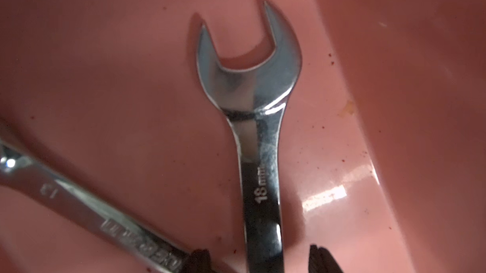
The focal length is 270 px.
How far ahead of the fingertips is the wrench at 248,93, measured along the gripper's pointing direction?
1. 0.04 metres
2. 0.02 metres
2
